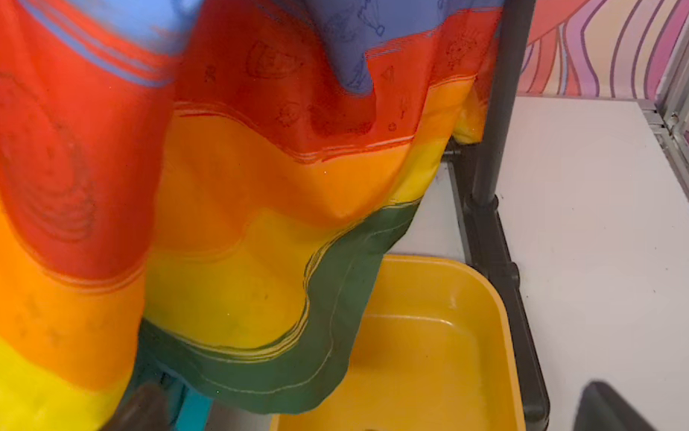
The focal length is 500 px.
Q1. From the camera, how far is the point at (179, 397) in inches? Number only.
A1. 13.0

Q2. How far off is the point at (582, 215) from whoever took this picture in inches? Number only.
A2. 21.2

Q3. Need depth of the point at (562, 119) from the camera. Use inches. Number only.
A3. 25.4

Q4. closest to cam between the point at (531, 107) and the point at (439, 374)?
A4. point at (439, 374)

